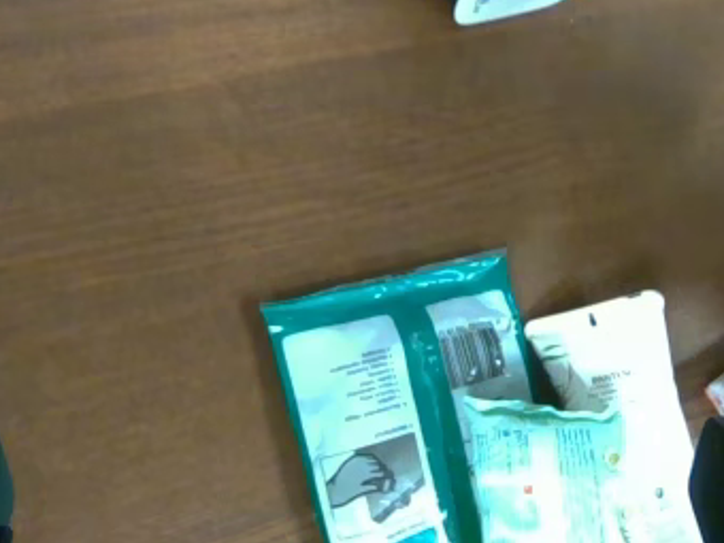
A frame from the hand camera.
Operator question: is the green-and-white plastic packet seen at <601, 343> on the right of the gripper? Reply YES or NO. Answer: YES.
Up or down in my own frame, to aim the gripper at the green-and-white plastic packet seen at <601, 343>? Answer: Move down.
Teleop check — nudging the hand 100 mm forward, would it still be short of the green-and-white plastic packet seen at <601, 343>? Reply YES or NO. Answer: YES.
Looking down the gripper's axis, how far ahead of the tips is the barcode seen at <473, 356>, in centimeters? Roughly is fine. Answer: Roughly 23 cm.
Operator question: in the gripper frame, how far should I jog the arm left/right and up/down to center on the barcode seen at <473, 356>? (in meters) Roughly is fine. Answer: Move the gripper 0.06 m to the right and 0.16 m down.
